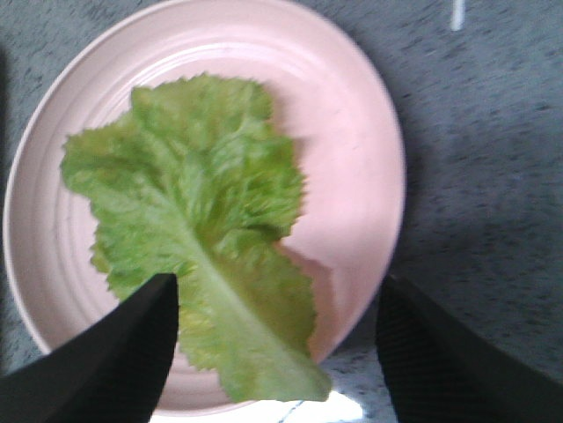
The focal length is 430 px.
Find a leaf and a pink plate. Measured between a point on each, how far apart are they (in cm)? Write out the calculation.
Leaf: pixel (190, 181), depth ~ 20.8 cm
Pink plate: pixel (335, 107), depth ~ 21.0 cm
Offset in the image plane ~ 7.8 cm
Depth offset = 21.0 - 20.8 = 0.2 cm
Total distance = sqrt(offset in the image plane**2 + depth offset**2) = sqrt(7.8**2 + 0.2**2) = 7.8 cm
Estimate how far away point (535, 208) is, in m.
0.19
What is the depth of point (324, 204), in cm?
20.7
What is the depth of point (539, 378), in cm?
7.2
